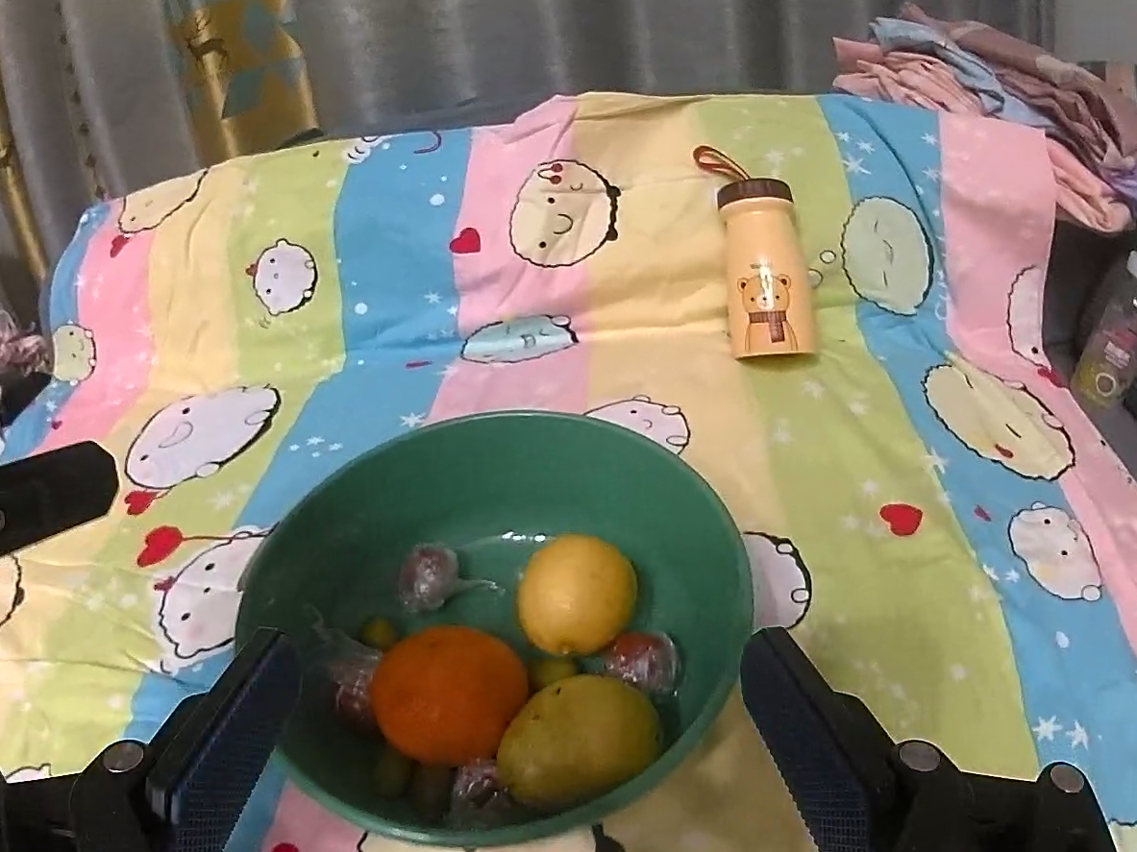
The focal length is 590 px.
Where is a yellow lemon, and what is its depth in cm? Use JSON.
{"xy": [577, 594], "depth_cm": 25.0}
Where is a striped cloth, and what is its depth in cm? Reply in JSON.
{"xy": [865, 678], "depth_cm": 23.3}
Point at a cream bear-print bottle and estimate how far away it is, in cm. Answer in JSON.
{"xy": [766, 284], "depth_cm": 39.8}
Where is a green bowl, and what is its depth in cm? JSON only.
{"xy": [432, 467], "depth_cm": 30.3}
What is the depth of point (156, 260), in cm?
53.6
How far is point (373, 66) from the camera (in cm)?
73.7
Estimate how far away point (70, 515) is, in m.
0.105
